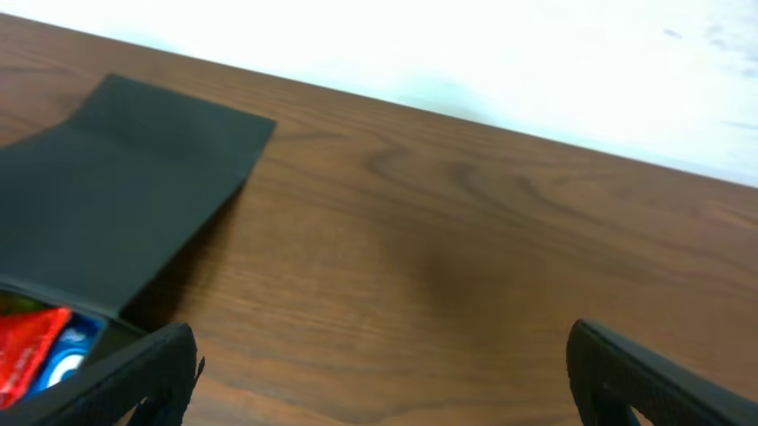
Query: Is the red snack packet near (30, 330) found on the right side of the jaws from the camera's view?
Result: no
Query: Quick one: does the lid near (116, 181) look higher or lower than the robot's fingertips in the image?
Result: higher
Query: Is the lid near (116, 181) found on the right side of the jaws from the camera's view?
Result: no
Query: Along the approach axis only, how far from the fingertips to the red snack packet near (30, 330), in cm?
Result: 12.8 centimeters
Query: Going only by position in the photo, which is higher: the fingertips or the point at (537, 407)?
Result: the fingertips
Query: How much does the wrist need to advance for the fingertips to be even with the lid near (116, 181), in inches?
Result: 10.1 inches
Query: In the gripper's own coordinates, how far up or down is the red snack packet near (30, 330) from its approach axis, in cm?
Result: down by 11.0 centimeters
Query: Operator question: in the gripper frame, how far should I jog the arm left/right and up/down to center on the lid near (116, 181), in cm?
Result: left by 23.9 centimeters, then down by 4.9 centimeters
